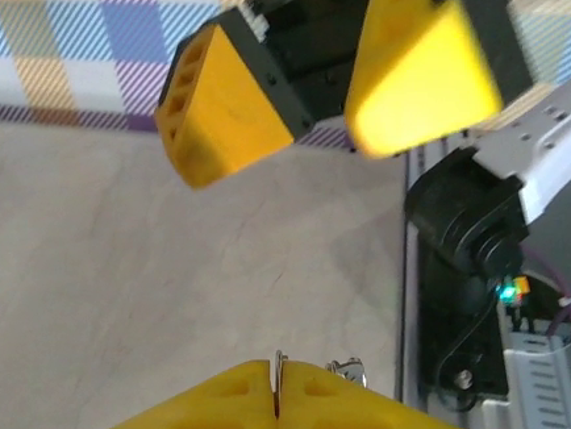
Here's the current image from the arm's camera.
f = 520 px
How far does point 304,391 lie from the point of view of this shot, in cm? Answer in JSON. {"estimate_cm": 8.1}
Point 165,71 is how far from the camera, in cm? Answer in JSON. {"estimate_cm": 76.0}
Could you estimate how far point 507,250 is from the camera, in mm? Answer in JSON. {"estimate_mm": 389}
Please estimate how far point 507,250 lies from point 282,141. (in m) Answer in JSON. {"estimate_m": 0.248}
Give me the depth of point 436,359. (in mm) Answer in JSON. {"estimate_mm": 431}
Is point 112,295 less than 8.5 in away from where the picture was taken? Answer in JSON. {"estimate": false}
